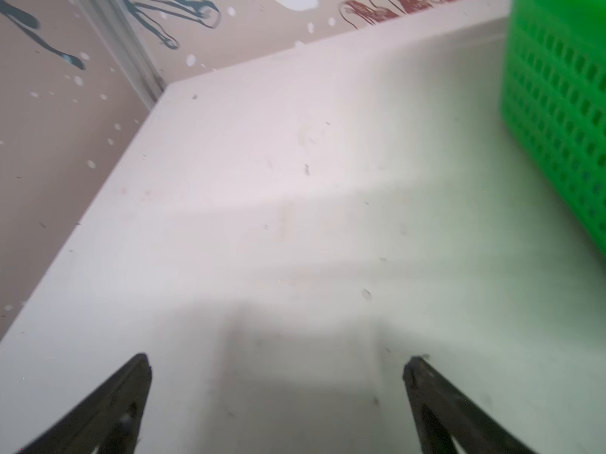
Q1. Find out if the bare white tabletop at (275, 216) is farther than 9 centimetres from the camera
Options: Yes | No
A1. Yes

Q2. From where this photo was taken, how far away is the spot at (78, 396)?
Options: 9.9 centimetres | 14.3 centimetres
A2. 14.3 centimetres

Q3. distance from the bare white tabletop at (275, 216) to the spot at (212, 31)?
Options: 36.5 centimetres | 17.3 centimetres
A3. 36.5 centimetres

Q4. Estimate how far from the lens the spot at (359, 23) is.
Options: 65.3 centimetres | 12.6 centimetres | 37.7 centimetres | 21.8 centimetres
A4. 37.7 centimetres

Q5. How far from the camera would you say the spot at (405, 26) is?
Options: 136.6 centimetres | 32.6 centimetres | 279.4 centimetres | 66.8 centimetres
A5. 32.6 centimetres

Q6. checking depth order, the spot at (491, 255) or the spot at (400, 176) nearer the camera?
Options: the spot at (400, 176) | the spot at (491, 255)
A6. the spot at (491, 255)

